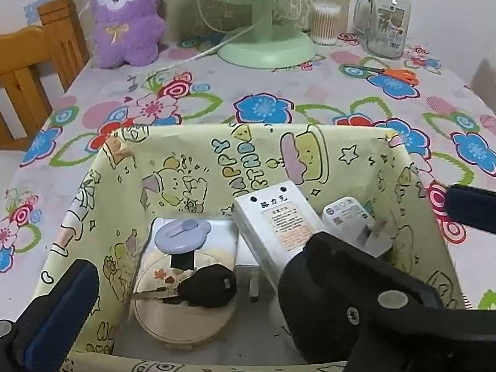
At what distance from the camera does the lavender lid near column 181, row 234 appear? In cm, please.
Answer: About 23.7 cm.
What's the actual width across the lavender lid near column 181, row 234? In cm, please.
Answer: About 4.2 cm.
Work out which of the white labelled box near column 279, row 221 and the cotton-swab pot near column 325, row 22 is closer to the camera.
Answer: The white labelled box.
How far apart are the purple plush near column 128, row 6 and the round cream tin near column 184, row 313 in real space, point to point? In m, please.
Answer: About 0.487 m.
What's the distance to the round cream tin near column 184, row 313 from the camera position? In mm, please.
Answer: About 195 mm.
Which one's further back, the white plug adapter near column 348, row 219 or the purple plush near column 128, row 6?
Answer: The purple plush.
